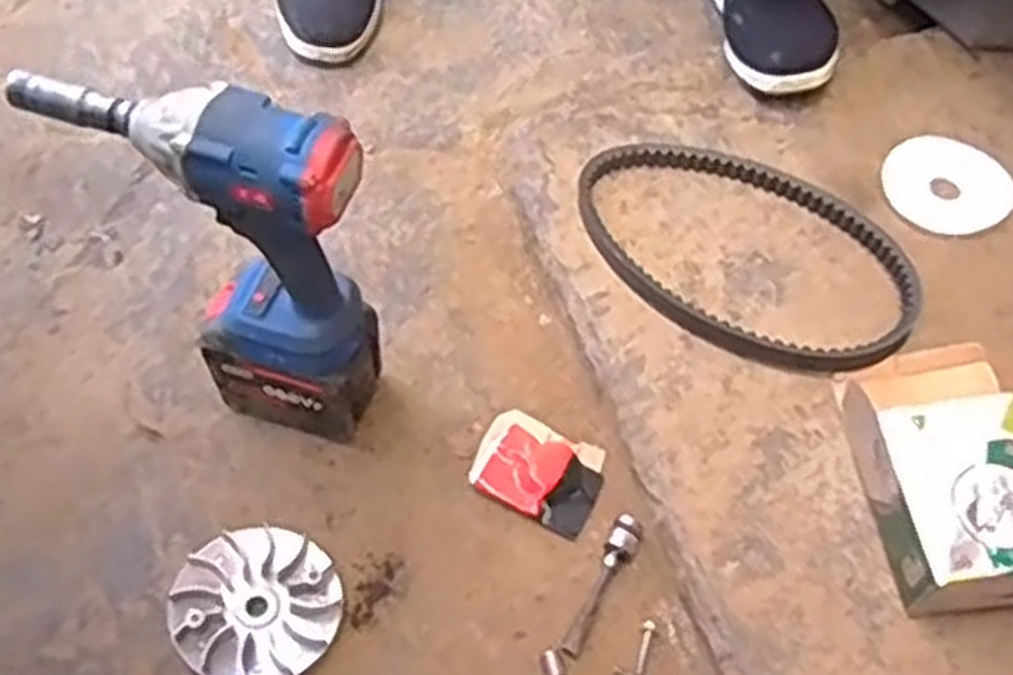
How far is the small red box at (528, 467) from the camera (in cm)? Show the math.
Edges: (478, 444), (597, 499)
Actual size ≈ 9.5 cm
Size in pixels = √((597 − 478)² + (499 − 444)²) = 131 px
Focal length ≈ 1040 px
Depth = focal length × actual size ÷ size in pixels = 1040 × 9.5 ÷ 131 = 75.4 cm
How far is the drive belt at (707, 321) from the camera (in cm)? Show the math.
Edges: (580, 171), (909, 337)
Actual size ≈ 29.6 cm
Size in pixels = √((909 − 580)² + (337 − 171)²) = 369 px
Depth = focal length × actual size ÷ size in pixels = 1040 × 29.6 ÷ 369 = 83.4 cm
